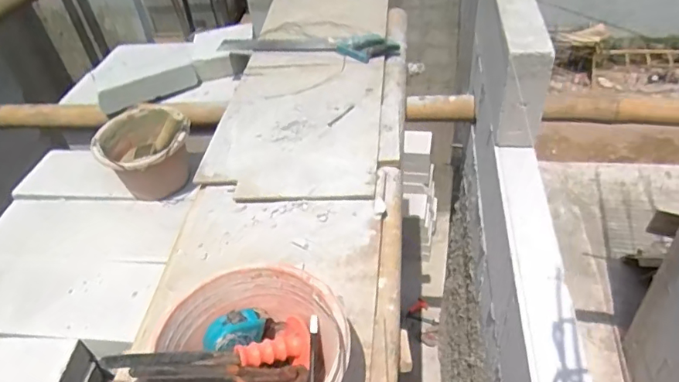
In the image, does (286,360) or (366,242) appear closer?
(286,360)

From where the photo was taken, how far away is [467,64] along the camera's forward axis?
1486 mm

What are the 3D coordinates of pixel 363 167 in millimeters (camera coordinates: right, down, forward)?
(48, -48, 1046)

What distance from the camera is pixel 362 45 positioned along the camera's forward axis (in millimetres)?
1442

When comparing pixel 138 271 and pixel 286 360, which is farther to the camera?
pixel 138 271

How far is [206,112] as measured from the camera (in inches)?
58.22

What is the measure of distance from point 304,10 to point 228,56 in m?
0.287

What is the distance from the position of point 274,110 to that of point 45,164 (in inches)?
31.07

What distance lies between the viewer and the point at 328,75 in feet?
4.508

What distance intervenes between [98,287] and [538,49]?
102.9 cm

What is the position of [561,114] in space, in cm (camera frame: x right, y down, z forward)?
(59.7, -20.7, 137.0)

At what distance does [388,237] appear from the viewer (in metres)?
0.940

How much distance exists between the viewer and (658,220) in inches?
97.17

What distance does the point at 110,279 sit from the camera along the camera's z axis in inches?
45.49

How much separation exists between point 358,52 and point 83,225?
33.45 inches

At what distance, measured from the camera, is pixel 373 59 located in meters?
1.407

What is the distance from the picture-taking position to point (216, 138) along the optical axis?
1.187 m

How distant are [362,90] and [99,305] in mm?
793

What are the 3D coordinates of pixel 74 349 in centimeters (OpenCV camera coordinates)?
(-53.8, 32.3, 103.6)

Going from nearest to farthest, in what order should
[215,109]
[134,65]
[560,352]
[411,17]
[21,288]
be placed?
[560,352] < [21,288] < [215,109] < [134,65] < [411,17]

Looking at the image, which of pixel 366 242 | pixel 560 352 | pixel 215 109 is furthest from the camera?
pixel 215 109

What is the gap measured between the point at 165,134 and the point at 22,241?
0.438m

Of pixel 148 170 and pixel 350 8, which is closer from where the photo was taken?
pixel 148 170
